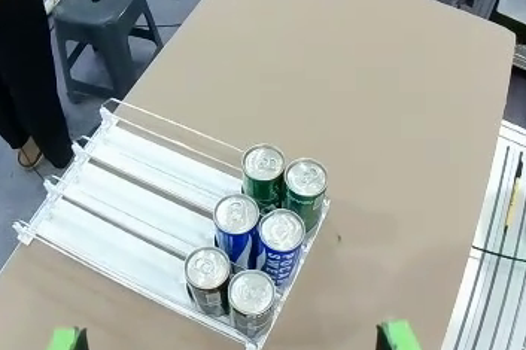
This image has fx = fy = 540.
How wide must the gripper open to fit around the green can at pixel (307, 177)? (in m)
Around 0.043 meters, I'd say.
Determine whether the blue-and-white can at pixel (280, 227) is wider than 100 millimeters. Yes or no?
no
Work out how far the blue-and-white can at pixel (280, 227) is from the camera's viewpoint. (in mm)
592 millimeters from the camera.
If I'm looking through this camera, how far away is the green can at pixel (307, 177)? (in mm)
624 millimeters from the camera.
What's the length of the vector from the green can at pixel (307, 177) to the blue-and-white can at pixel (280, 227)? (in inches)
They're about 2.8 inches apart.
